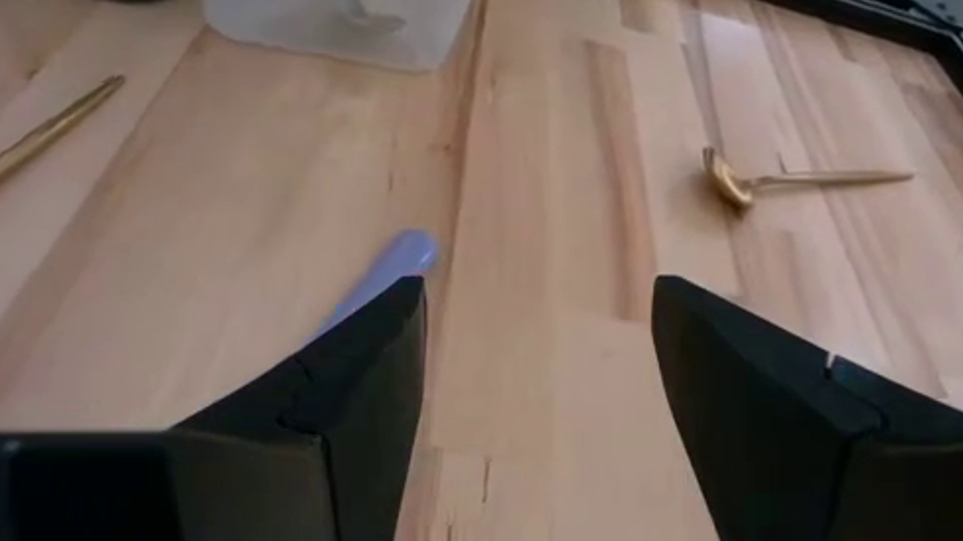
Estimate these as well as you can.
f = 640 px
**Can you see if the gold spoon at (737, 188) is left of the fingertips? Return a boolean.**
False

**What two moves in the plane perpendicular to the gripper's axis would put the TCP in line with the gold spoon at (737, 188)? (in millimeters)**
115 millimeters right and 58 millimeters down

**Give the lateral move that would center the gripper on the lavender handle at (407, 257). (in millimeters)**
43 millimeters left

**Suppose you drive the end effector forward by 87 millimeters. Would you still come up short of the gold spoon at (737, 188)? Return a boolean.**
True

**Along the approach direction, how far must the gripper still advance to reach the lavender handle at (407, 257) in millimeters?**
127 millimeters

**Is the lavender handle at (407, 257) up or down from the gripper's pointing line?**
Down

